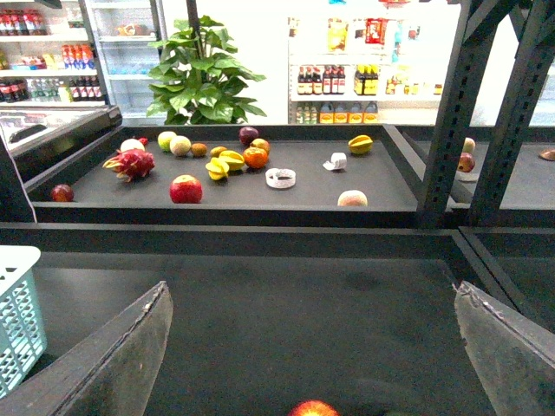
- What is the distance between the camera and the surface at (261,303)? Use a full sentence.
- The depth of the surface at (261,303) is 69.8 cm.
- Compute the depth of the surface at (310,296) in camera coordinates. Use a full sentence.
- The distance from the camera to the surface at (310,296) comes out to 71.3 cm.
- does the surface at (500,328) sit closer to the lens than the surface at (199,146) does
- Yes.
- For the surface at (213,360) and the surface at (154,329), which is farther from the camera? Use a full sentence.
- Looking at the surface at (213,360) and the surface at (154,329), the one further back is the surface at (213,360).
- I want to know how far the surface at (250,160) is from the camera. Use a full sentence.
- Measured from the camera, the surface at (250,160) is 124.1 cm away.
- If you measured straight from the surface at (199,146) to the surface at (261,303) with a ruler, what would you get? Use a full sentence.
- As the crow flies, the surface at (199,146) to the surface at (261,303) is 86.8 cm.
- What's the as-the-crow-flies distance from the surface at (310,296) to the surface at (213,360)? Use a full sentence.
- A straight line from the surface at (310,296) to the surface at (213,360) would be 23.0 cm long.
